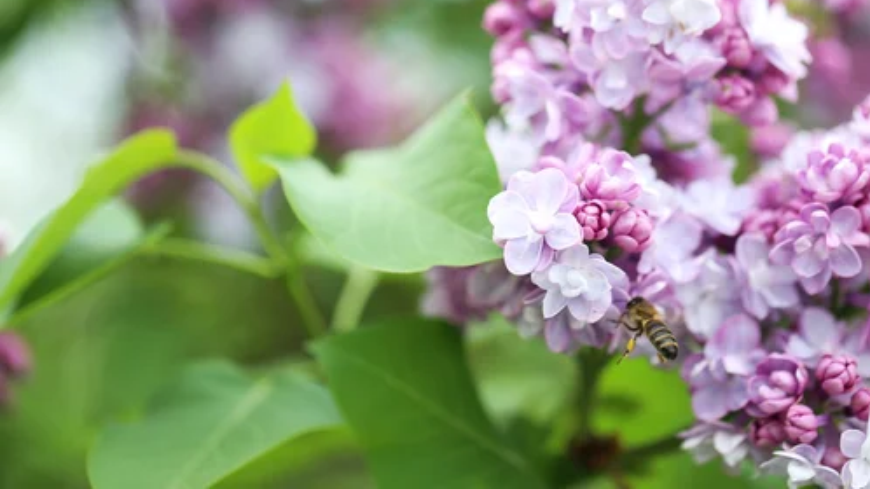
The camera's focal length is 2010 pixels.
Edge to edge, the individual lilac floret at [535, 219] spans 1.7 cm.
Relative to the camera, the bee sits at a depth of 36.2 cm.
